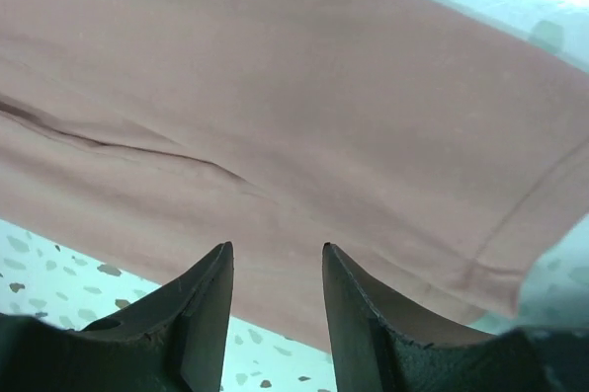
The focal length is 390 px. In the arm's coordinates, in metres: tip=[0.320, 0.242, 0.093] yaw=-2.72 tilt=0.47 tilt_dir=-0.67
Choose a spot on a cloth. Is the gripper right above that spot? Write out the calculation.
Cloth: pixel (157, 112)
Where the gripper would land: (310, 173)
Gap right in the image ≈ -0.090 m
Gap up in the image ≈ 0.031 m
Image right, in the arm's axes = (cos(yaw), sin(yaw)) = (cos(-2.72), sin(-2.72)) = (-0.912, -0.409)
Image up, in the arm's axes = (-sin(yaw), cos(yaw)) = (0.409, -0.912)
Move = gap right * image right + gap up * image up = -0.090 * (-0.912, -0.409) + 0.031 * (0.409, -0.912) = (0.095, 0.009) m
New position = tip + move = (0.320, 0.242) + (0.095, 0.009) = (0.415, 0.251) m
Length of the move = sqrt(0.095^2 + 0.009^2) = 0.095 m
Lined up (within 0.02 m)? 0.095 >= 0.02, so no
